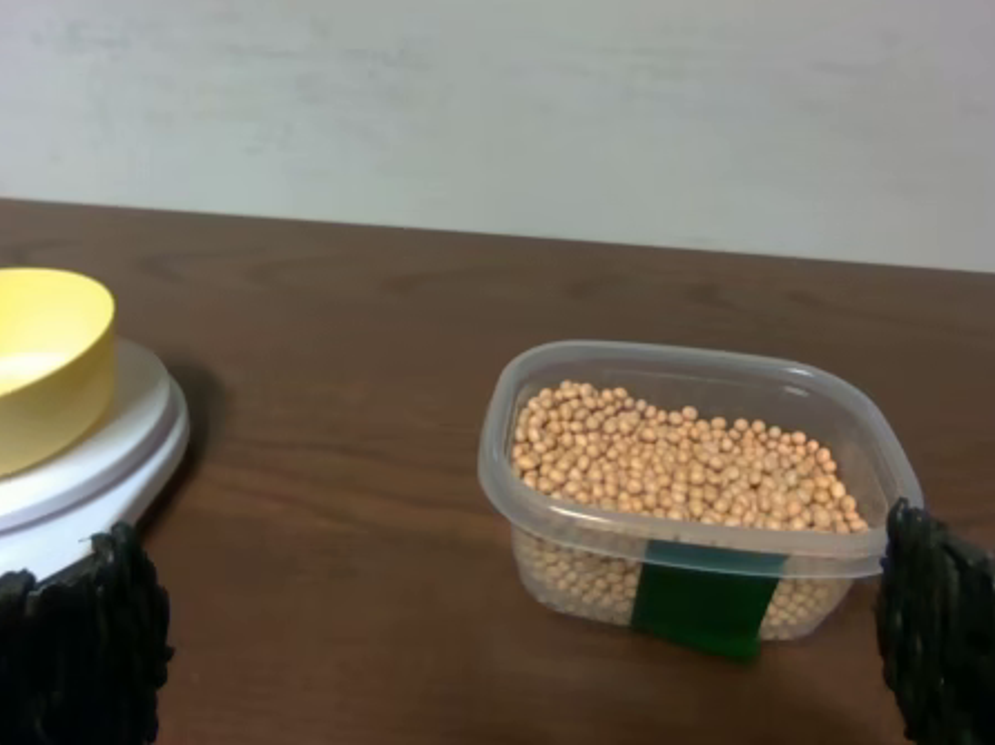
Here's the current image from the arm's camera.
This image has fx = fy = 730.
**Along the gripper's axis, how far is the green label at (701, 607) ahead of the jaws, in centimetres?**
approximately 12.8 cm

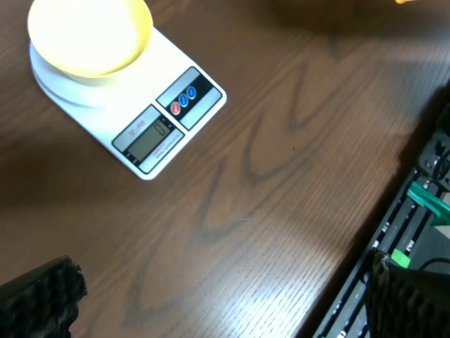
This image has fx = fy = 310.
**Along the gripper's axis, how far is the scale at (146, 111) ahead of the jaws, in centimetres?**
approximately 28.3 cm

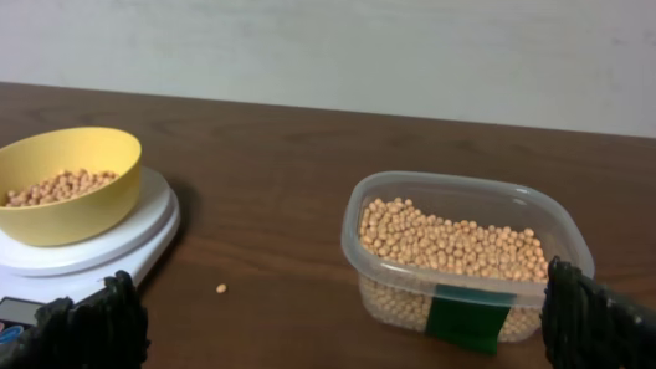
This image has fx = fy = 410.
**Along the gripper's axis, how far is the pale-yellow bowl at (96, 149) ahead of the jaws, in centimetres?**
approximately 25.8 cm

